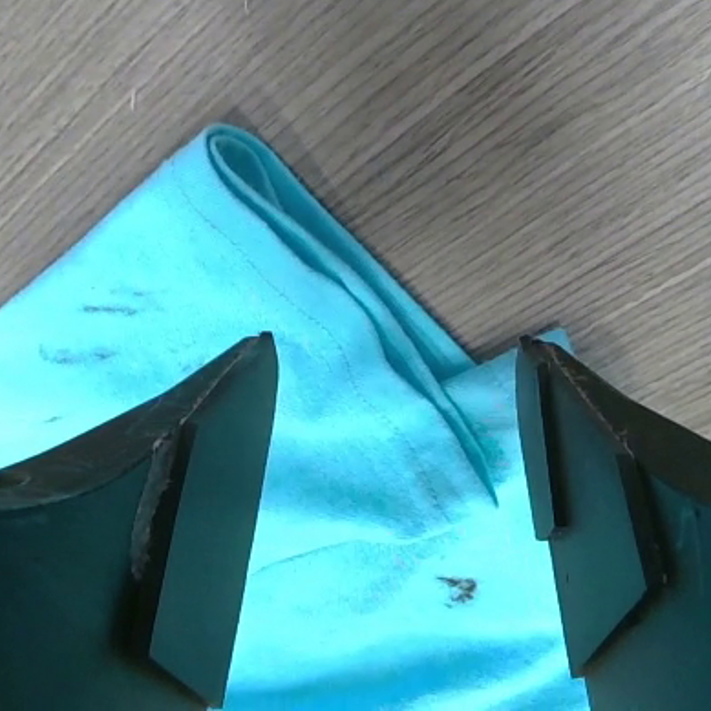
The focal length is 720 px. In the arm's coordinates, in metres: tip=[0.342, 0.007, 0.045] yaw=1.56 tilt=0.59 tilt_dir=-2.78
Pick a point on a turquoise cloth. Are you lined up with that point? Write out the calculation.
Turquoise cloth: pixel (401, 587)
Going straight down, the gripper lands at: (430, 303)
Error right in the picture ≈ -0.007 m
Error up in the picture ≈ -0.092 m
Picture right, in the arm's axes = (cos(yaw), sin(yaw)) = (cos(1.56), sin(1.56)) = (0.011, 1.000)
Picture up, in the arm's axes = (-sin(yaw), cos(yaw)) = (-1.000, 0.011)
Move = error right * picture right + error up * picture up = -0.007 * (0.011, 1.000) + (-0.092) * (-1.000, 0.011) = (0.092, -0.008) m
Target = tip + move = (0.342, 0.007) + (0.092, -0.008) = (0.434, -0.001) m
Length of the move = sqrt(0.092^2 + (-0.008)^2) = 0.092 m
Lined up (within 0.02 m)? 0.092 >= 0.02, so no
